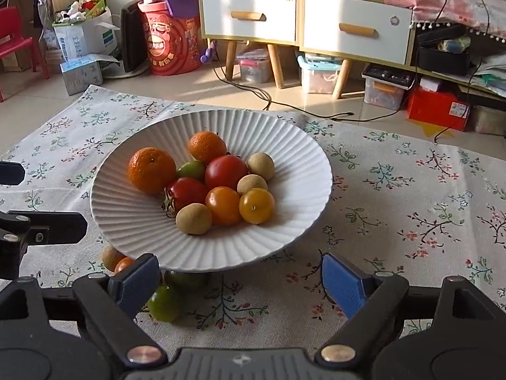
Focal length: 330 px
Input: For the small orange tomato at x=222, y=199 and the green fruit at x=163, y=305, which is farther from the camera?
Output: The small orange tomato.
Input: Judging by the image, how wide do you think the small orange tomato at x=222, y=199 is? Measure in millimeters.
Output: 24mm.
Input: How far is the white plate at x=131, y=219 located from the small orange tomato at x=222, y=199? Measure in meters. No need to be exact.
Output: 0.08m.
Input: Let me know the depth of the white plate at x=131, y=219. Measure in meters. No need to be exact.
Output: 0.26m.
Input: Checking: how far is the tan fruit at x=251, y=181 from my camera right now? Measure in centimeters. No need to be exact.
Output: 27cm.
